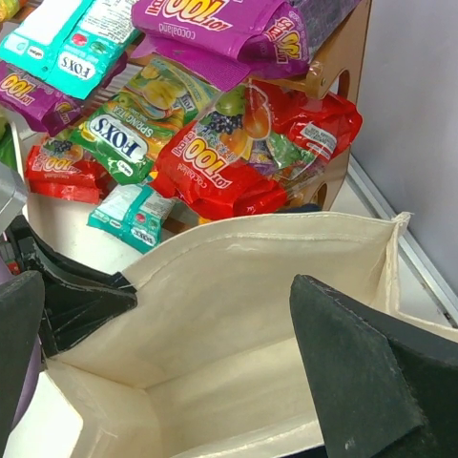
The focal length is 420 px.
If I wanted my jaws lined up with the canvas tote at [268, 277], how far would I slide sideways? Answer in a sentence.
The lateral offset of the canvas tote at [268, 277] from the gripper fingertips is 9.6 cm to the right.

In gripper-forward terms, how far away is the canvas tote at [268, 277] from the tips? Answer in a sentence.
The along-axis distance from the fingertips to the canvas tote at [268, 277] works out to 14.0 cm.

